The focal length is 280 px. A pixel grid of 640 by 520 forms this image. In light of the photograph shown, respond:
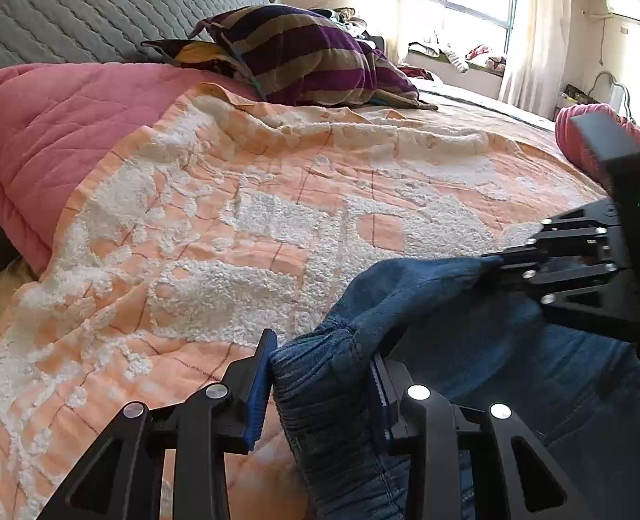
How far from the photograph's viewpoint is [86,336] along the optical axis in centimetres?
15.1

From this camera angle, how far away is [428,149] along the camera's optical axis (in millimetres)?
405

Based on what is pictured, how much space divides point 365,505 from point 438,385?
0.07 meters

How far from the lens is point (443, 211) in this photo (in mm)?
299

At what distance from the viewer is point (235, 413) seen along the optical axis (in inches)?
2.67

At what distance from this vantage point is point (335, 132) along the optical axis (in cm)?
38.9

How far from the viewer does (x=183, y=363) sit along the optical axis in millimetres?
154

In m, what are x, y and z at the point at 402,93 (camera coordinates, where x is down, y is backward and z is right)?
(-0.444, -0.637, 0.219)

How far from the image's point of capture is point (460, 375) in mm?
123

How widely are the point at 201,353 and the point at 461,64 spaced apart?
2919mm

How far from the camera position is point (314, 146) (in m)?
0.39

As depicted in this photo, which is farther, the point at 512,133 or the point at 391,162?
the point at 512,133

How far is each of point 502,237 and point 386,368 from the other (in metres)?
0.27

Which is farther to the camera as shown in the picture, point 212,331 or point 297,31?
point 297,31

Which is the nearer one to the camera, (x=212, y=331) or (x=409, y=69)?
(x=212, y=331)

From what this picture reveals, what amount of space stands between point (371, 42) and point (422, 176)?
2.19 metres

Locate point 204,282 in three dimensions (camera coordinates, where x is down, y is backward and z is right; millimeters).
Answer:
(16, -196, -85)
